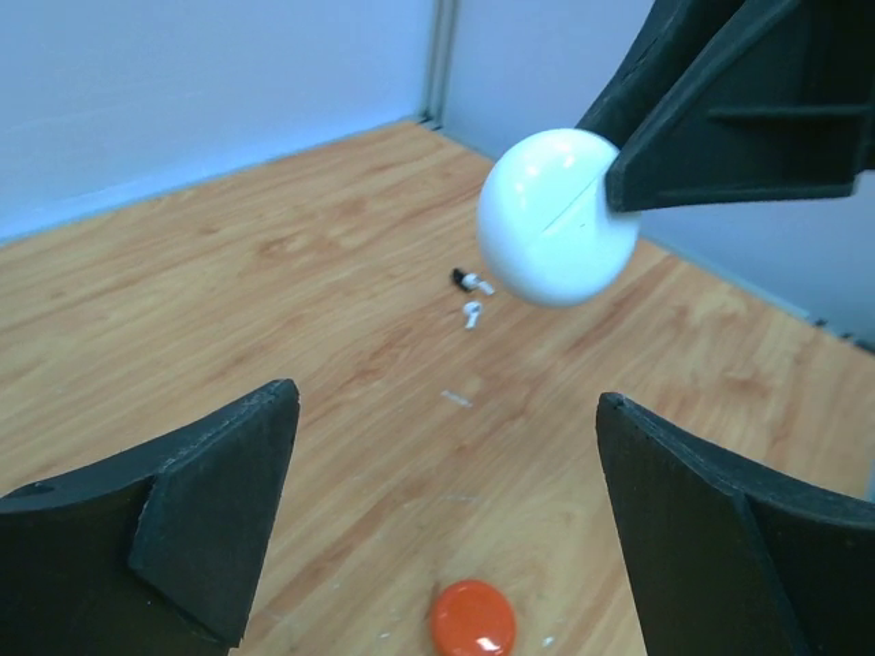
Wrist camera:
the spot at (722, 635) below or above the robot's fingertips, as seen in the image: Below.
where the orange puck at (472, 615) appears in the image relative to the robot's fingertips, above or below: Below.
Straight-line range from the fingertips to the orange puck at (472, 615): 20.6 centimetres.
